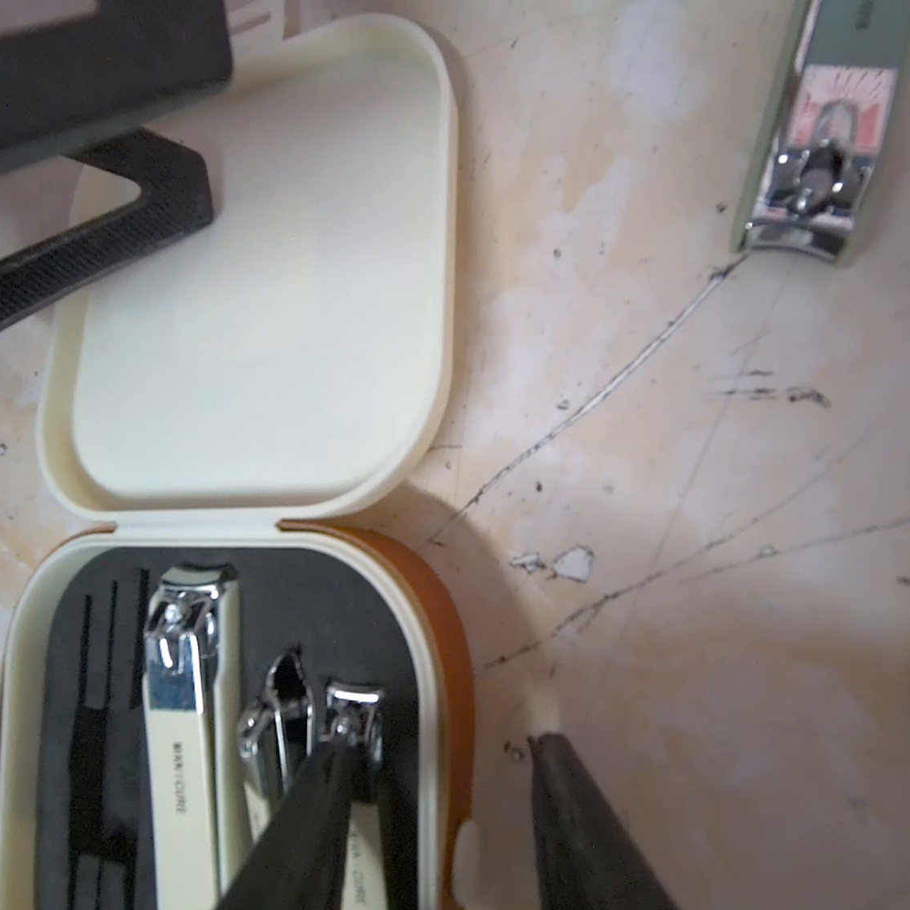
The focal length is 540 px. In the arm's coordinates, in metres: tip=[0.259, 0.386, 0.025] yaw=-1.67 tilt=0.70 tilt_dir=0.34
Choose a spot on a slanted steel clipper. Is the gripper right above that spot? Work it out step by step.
Slanted steel clipper: pixel (271, 729)
Going straight down, the gripper lands at: (434, 786)
Gap right in the image: about -0.033 m
Gap up in the image: about 0.007 m
Image right, in the arm's axes = (cos(yaw), sin(yaw)) = (cos(-1.67), sin(-1.67)) = (-0.099, -0.995)
Image up, in the arm's axes = (-sin(yaw), cos(yaw)) = (0.995, -0.099)
Move = gap right * image right + gap up * image up = -0.033 * (-0.099, -0.995) + 0.007 * (0.995, -0.099) = (0.010, 0.032) m
Target = tip + move = (0.259, 0.386) + (0.010, 0.032) = (0.269, 0.418) m
Length of the move = sqrt(0.010^2 + 0.032^2) = 0.034 m
Lined up (within 0.02 m)? 0.034 >= 0.02, so no
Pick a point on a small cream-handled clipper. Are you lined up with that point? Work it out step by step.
Small cream-handled clipper: pixel (360, 713)
Going straight down, the gripper lands at: (434, 786)
Gap right in the image: about -0.014 m
Gap up in the image: about 0.011 m
Image right, in the arm's axes = (cos(yaw), sin(yaw)) = (cos(-1.67), sin(-1.67)) = (-0.099, -0.995)
Image up, in the arm's axes = (-sin(yaw), cos(yaw)) = (0.995, -0.099)
Move = gap right * image right + gap up * image up = -0.014 * (-0.099, -0.995) + 0.011 * (0.995, -0.099) = (0.012, 0.013) m
Target = tip + move = (0.259, 0.386) + (0.012, 0.013) = (0.271, 0.399) m
Length of the move = sqrt(0.012^2 + 0.013^2) = 0.018 m
Lined up (within 0.02 m)? 0.018 < 0.02, so yes
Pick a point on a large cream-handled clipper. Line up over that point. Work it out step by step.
Large cream-handled clipper: pixel (185, 737)
Going straight down, the gripper lands at: (434, 786)
Gap right in the image: about -0.052 m
Gap up in the image: about 0.004 m
Image right, in the arm's axes = (cos(yaw), sin(yaw)) = (cos(-1.67), sin(-1.67)) = (-0.099, -0.995)
Image up, in the arm's axes = (-sin(yaw), cos(yaw)) = (0.995, -0.099)
Move = gap right * image right + gap up * image up = -0.052 * (-0.099, -0.995) + 0.004 * (0.995, -0.099) = (0.009, 0.051) m
Target = tip + move = (0.259, 0.386) + (0.009, 0.051) = (0.268, 0.437) m
Length of the move = sqrt(0.009^2 + 0.051^2) = 0.052 m
Lined up already (within 0.02 m)? 0.052 >= 0.02, so no
